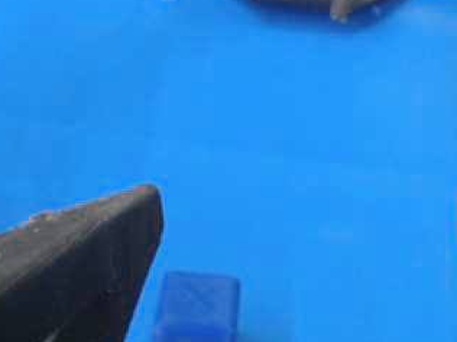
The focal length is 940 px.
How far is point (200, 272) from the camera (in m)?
0.514
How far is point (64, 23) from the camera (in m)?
0.672
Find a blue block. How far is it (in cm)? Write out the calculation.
Position in the image: (200, 303)
Edges: (155, 326), (236, 332)
Span in the image = sqrt((236 - 155)^2 + (332 - 326)^2) = 81 px
Physical span ≈ 3.8 cm
Depth = focal length * physical span / span in the image = 940 * 3.8 / 81 = 44.1 cm
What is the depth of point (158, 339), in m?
0.442
